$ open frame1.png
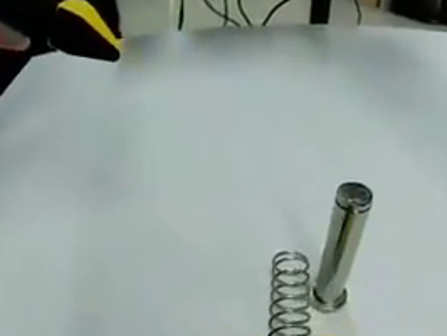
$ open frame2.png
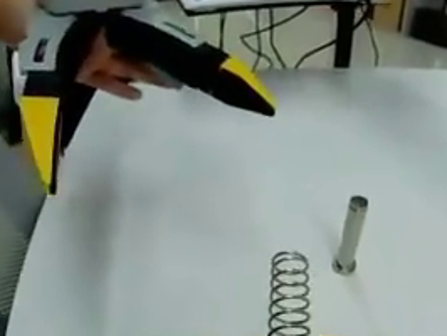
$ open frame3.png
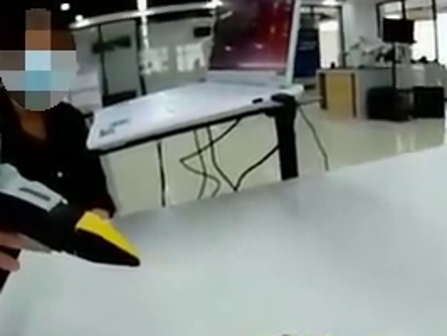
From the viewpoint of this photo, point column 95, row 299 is 32 centimeters away.
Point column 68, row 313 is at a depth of 30 centimeters.
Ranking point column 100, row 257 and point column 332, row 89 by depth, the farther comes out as point column 332, row 89.
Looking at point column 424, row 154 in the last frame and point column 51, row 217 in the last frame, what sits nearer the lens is point column 51, row 217 in the last frame.
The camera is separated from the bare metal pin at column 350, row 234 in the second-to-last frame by 21 centimeters.
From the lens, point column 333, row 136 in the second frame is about 39 centimeters away.
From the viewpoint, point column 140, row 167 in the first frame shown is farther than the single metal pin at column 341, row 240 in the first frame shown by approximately 11 centimeters.
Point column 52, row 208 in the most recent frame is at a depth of 22 centimeters.
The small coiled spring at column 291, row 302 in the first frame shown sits 13 centimeters from the camera.
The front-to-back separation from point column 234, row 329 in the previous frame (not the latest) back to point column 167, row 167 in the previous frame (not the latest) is 15 centimeters.
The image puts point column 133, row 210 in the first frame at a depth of 19 centimeters.
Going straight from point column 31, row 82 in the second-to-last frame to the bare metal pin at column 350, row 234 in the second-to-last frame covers 20 centimeters.
